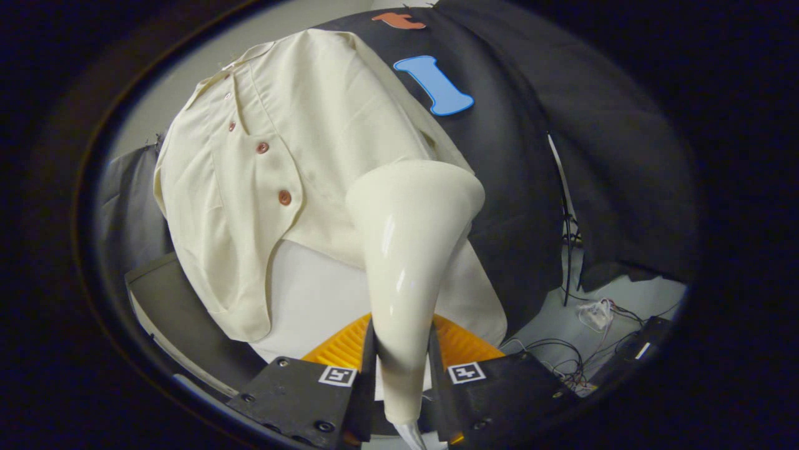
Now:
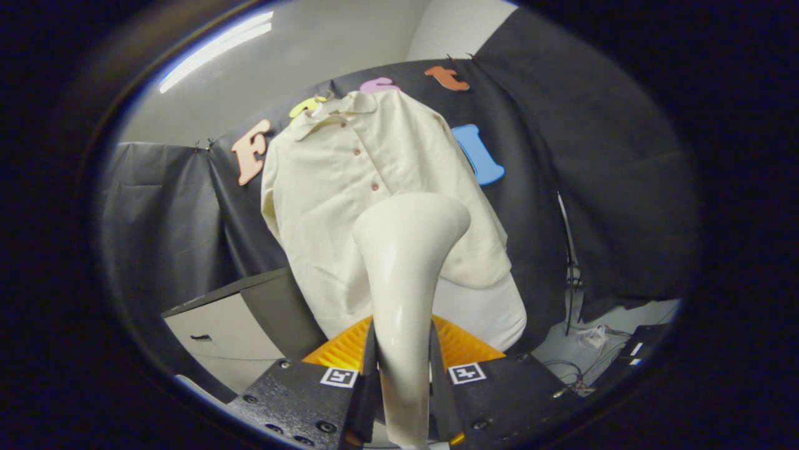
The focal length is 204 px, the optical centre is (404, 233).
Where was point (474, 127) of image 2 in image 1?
[430, 58]
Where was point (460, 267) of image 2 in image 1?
[344, 236]
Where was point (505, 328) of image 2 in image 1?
hidden
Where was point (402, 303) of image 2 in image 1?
moved
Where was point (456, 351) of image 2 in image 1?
on the gripper
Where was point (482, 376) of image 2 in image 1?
on the gripper
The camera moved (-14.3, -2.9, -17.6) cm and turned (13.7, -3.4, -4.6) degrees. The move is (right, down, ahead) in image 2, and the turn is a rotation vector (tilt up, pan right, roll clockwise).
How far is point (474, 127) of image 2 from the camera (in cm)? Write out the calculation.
Same point in image 1: (430, 58)
Lens distortion: too large to triangulate
Depth ≈ 77.1 cm
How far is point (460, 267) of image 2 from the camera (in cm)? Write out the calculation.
Same point in image 1: (344, 236)
Lens distortion: small
Corrected for the turn = (344, 236) rotated by (-13.7, 3.4, 4.6) degrees = (353, 281)
Shift in x = 353 - 460 = -107 px
Pixels from centre = 353 - 404 = -51 px
Depth = (focal length × move right - pixels from centre × move ahead) / shift = (204 × (-14.3) - (-51) × (-17.6)) / (-107) = (-2917.2 - 897.6) / (-107) = -3814.8 / (-107) = 35.7 cm
